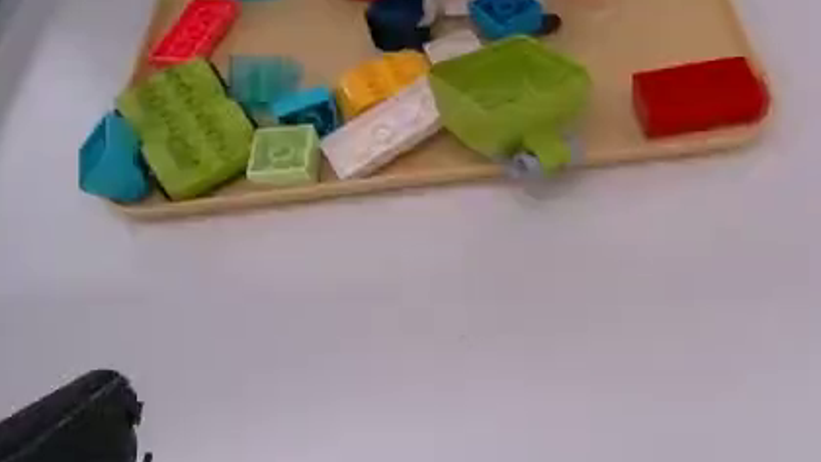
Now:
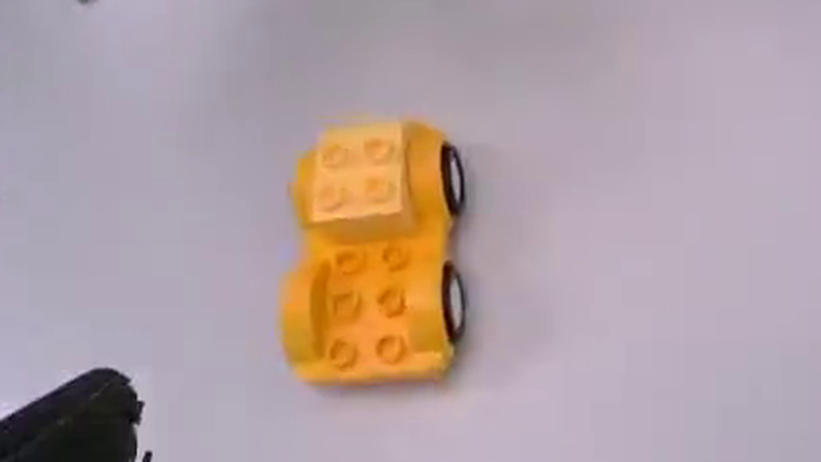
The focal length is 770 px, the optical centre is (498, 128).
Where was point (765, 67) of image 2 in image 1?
out of view
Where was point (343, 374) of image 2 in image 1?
out of view
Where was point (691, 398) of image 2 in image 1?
out of view
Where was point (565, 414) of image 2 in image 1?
out of view
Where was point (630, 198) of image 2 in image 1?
out of view
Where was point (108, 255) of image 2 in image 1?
out of view
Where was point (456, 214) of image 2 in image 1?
out of view
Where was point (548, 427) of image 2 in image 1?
out of view
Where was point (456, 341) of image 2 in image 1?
out of view
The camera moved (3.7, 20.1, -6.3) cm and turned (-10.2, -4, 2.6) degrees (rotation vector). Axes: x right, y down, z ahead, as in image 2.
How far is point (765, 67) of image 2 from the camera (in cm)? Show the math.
Same point in image 1: out of view, so can't triangulate
Estimated depth ≈ 31.1 cm
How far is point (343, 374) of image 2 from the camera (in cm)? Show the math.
Same point in image 1: out of view, so can't triangulate
Estimated depth ≈ 25.3 cm
